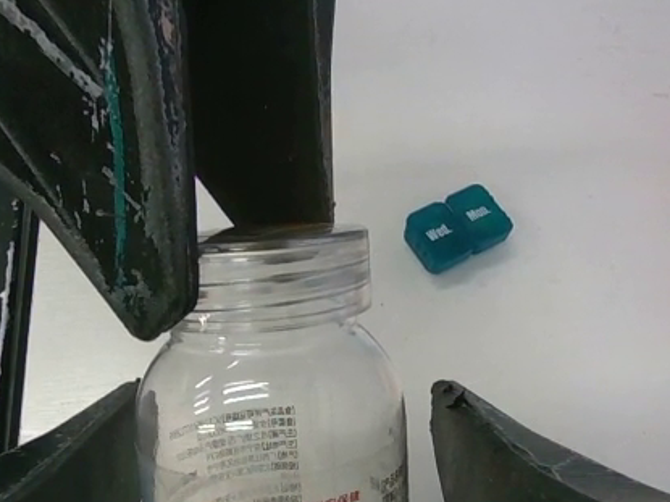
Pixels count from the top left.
fingertips to the bottle @ (272, 415) = 5 centimetres
